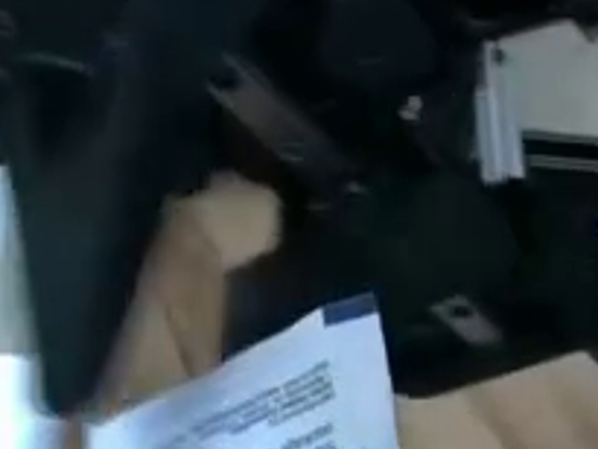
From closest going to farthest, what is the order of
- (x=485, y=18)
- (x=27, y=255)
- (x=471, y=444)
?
1. (x=27, y=255)
2. (x=485, y=18)
3. (x=471, y=444)

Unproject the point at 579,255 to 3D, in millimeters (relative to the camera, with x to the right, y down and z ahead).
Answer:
(64, 7, 215)

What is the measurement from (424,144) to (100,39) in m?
0.069

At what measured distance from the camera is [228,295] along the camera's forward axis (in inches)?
8.15

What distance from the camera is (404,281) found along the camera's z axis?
182mm

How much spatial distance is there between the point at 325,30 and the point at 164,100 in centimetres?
4.5

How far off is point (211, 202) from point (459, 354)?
0.363 m

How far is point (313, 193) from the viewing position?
20.0 cm

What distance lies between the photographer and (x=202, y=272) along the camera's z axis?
0.499m

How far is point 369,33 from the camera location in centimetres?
18.5

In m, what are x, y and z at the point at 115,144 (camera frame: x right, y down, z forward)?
(-0.027, -0.012, 0.145)

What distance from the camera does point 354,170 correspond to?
7.75 inches

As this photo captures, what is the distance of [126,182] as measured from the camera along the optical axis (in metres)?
0.142

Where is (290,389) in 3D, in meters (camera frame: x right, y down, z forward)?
(-0.001, 0.021, 0.121)

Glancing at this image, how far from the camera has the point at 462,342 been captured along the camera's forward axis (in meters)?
0.222

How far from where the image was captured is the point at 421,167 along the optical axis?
0.635 ft

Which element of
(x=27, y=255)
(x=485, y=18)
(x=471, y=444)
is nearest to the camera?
(x=27, y=255)

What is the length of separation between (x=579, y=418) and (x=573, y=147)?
0.349 metres

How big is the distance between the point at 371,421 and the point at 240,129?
0.304 ft

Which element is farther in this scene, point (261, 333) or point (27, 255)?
point (261, 333)

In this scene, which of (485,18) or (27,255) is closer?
(27,255)

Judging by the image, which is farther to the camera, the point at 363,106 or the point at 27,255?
the point at 363,106

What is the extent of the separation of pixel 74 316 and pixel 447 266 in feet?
0.265
